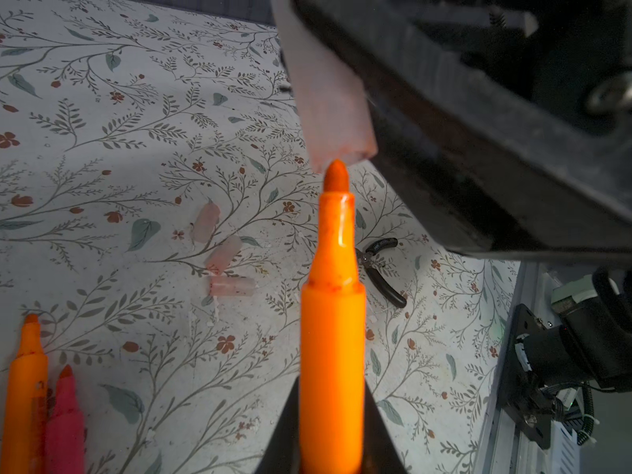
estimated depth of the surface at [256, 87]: 43 centimetres
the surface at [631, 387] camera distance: 25 centimetres
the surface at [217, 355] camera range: 21 centimetres
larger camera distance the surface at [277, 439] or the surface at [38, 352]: The surface at [38, 352]
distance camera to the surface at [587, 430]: 33 centimetres
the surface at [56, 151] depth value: 23 centimetres
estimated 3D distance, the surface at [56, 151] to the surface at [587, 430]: 66 centimetres
